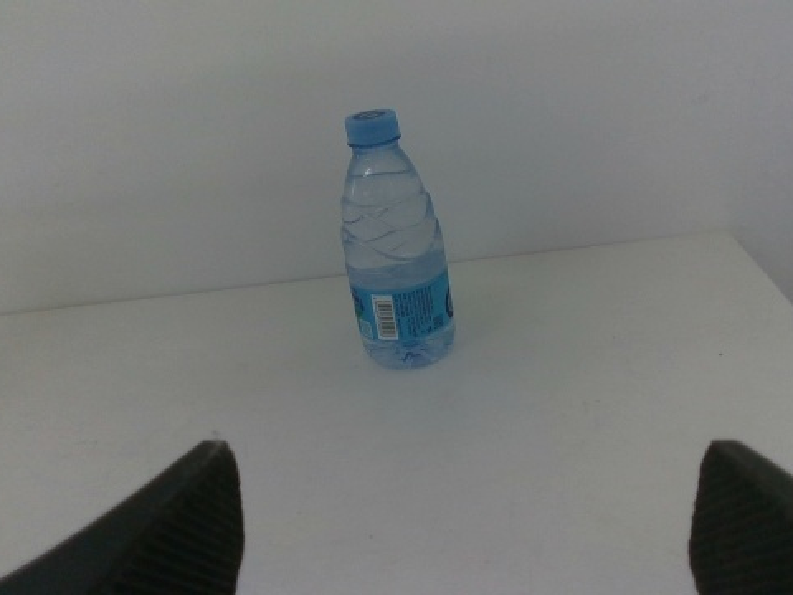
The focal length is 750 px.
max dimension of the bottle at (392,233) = 164 mm
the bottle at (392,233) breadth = 60 mm
